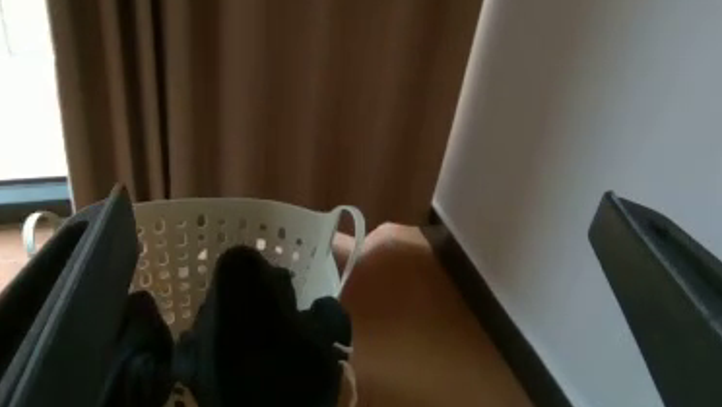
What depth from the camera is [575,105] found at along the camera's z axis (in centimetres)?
105.2

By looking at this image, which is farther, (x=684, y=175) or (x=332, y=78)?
(x=332, y=78)

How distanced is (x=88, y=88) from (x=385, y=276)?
2.392 ft

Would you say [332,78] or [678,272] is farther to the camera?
[332,78]

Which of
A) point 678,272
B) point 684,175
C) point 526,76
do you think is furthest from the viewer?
point 526,76

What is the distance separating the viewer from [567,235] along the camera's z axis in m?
1.085

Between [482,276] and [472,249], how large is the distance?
2.86 inches

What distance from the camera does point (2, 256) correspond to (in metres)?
1.264

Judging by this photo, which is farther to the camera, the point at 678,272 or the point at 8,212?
the point at 8,212

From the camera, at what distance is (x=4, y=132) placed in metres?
1.354

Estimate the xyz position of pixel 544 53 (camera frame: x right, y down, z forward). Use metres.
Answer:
(0.315, -0.259, 1.123)

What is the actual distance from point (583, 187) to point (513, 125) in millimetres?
228

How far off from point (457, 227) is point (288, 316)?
804 mm

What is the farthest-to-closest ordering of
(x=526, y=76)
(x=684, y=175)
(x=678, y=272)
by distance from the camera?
1. (x=526, y=76)
2. (x=684, y=175)
3. (x=678, y=272)

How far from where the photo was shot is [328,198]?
143.1cm

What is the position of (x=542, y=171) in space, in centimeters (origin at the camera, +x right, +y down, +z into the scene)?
(32.1, -5.5, 114.4)

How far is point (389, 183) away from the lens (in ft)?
4.824

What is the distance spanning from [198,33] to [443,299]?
739mm

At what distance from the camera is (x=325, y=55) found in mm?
1239

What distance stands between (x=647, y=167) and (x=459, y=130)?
22.01 inches

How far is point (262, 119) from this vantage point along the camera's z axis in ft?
4.046

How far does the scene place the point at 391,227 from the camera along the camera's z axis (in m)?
1.569

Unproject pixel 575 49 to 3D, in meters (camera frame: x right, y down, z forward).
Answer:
(0.342, -0.246, 1.046)
